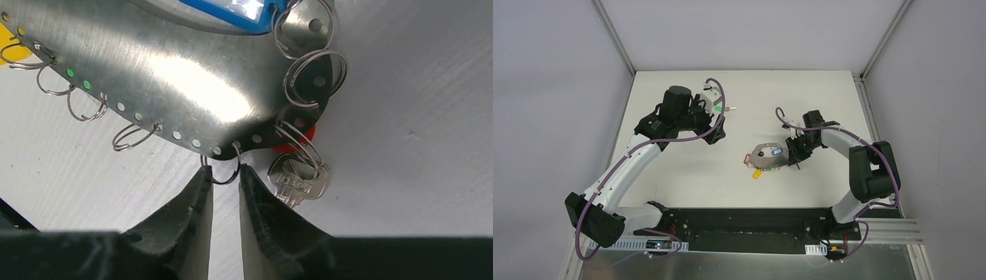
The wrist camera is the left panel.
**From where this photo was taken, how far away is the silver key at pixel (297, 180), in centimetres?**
Approximately 14.7 centimetres

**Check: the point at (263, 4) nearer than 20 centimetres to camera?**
Yep

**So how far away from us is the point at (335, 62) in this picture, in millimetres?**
Approximately 122 millimetres

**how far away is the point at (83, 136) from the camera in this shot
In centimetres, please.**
Approximately 18.4 centimetres

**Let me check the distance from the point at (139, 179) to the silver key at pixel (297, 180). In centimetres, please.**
Approximately 8.9 centimetres

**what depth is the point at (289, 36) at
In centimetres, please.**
Approximately 12.2 centimetres

